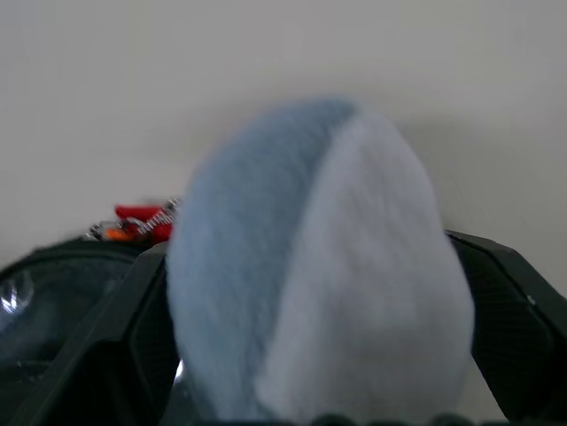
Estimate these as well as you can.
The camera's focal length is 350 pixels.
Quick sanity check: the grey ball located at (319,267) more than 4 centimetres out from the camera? yes
